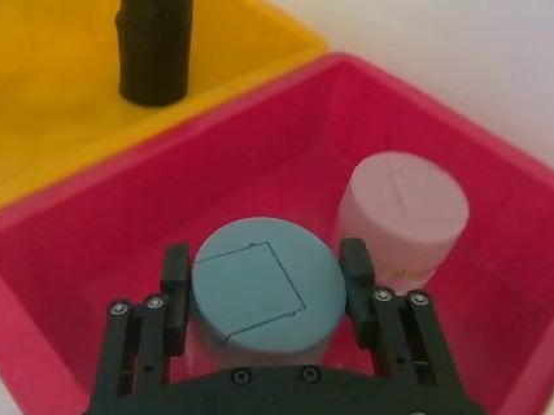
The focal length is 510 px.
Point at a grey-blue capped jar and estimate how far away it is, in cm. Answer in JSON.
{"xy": [260, 289], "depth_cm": 15.6}
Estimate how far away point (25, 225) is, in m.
0.198
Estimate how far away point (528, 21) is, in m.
0.275
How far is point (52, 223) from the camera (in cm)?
20.8
